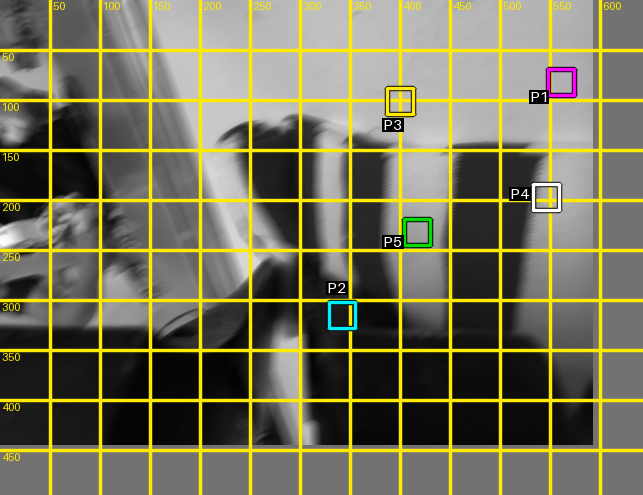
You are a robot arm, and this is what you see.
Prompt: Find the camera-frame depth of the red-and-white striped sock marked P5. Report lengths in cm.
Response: 8.3cm.

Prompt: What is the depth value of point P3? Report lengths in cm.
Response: 9.0cm.

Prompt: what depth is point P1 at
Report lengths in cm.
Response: 6.2cm.

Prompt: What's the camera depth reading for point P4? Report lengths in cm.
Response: 6.1cm.

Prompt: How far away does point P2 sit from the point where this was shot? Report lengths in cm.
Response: 8.7cm.

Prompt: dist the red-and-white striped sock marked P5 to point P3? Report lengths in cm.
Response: 3.3cm.

